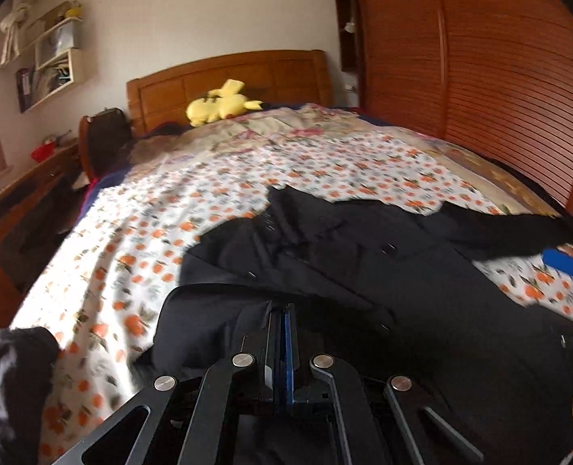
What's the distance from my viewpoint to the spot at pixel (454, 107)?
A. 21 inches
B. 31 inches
B

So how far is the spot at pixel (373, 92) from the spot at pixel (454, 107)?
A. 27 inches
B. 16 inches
A

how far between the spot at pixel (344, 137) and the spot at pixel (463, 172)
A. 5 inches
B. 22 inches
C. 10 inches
B

